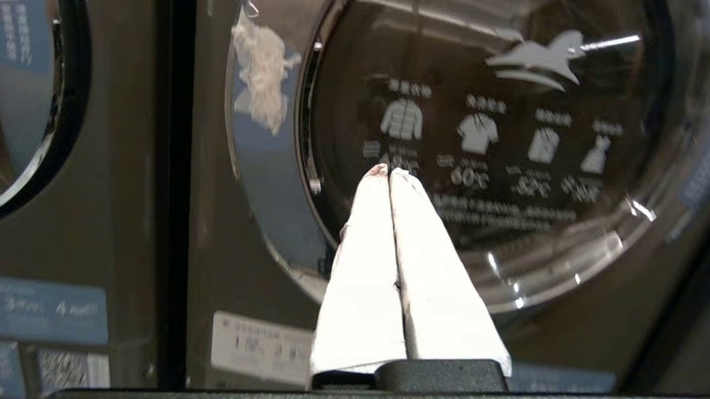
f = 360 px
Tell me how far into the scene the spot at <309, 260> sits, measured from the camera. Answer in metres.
~0.414 m

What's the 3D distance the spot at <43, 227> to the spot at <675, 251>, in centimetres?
~80.0 cm

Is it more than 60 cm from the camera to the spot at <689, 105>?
No

